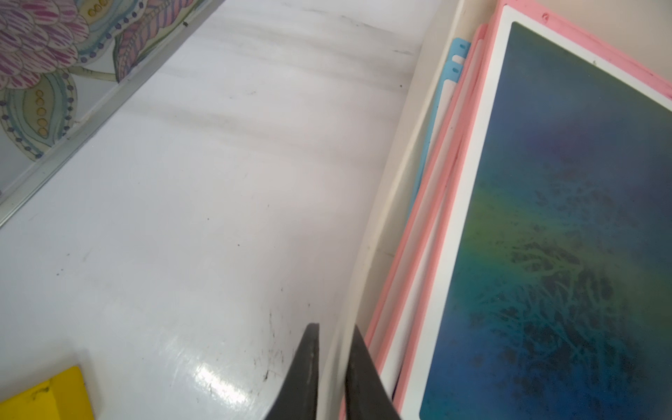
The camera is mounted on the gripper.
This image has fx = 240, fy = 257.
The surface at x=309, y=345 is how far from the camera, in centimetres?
7.9

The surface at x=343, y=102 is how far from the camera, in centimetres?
16.9

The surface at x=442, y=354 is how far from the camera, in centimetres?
10.8

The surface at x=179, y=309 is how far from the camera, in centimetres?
13.3

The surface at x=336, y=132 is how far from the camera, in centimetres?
16.4

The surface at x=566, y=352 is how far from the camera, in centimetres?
12.0

